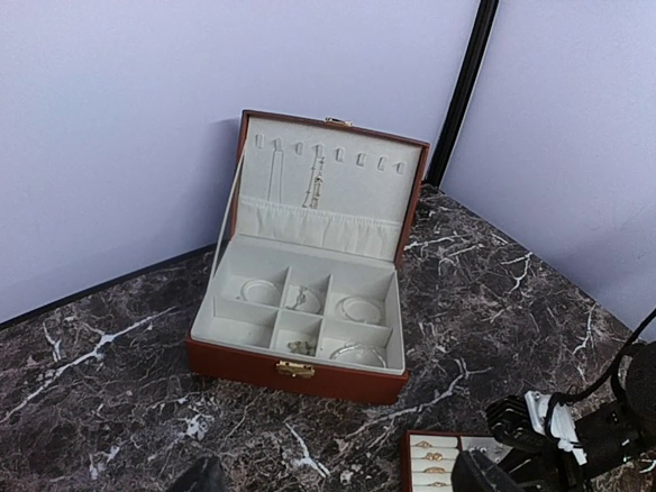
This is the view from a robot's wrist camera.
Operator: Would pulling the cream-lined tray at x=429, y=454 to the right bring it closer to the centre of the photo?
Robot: no
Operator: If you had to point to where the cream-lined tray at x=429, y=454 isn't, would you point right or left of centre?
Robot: left
